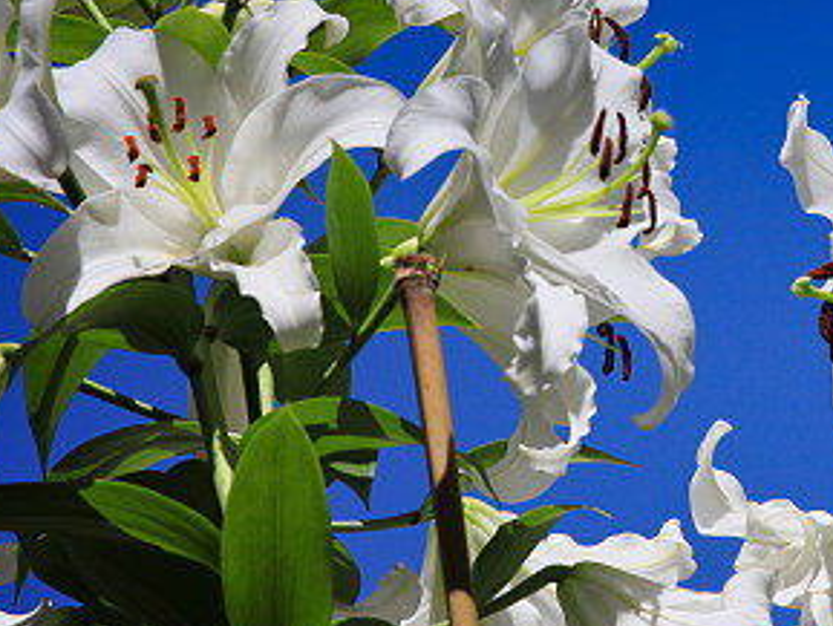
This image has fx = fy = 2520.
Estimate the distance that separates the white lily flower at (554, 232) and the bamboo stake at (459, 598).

Just about 18.4 centimetres.

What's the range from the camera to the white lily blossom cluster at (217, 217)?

Its depth is about 103.5 centimetres.

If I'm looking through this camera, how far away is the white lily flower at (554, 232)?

107.3 centimetres, roughly.

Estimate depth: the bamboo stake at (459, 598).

Depth: 95.1 centimetres.

